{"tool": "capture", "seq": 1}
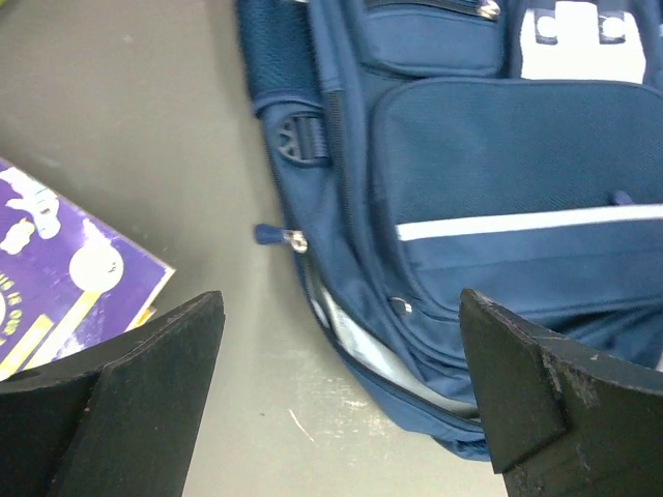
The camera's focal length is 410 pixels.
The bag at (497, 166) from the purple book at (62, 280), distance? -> 9.7 in
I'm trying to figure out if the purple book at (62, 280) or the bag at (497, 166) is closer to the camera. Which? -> the purple book
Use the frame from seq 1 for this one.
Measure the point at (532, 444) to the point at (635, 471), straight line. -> 1.2 in
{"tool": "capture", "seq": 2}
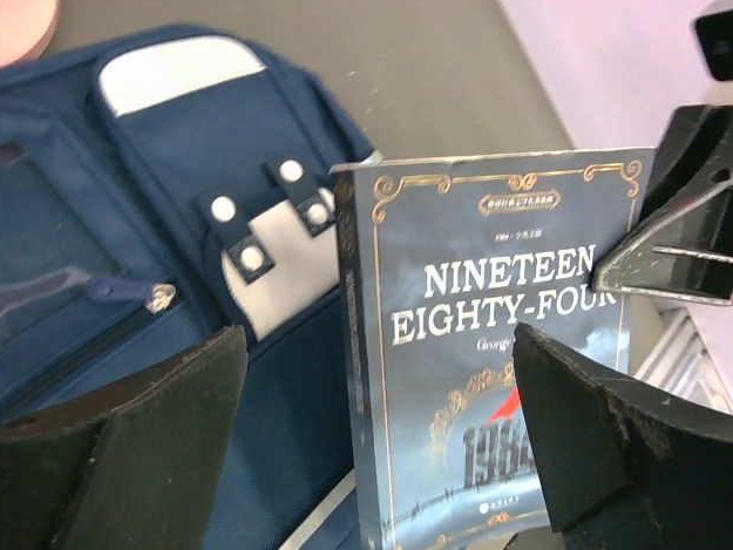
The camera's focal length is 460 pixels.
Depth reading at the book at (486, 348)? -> 8.0 in
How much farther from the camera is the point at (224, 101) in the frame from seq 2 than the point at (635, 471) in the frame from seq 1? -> 9.1 in
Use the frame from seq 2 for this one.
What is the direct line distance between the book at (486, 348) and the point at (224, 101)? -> 8.7 in
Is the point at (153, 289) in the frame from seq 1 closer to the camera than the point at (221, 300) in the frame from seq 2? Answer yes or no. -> yes
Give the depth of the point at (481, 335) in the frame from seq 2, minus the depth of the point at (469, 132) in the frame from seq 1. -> -1.9 in
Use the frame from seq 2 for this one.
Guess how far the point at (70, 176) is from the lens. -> 9.3 in
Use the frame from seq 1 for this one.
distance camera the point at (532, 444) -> 3.6 in
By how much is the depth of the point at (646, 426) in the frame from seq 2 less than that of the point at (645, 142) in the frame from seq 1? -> 8.6 in
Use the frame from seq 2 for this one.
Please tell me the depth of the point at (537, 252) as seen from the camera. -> 7.9 in
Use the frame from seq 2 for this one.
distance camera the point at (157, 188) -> 10.2 in
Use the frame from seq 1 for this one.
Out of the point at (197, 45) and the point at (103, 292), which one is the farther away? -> the point at (197, 45)
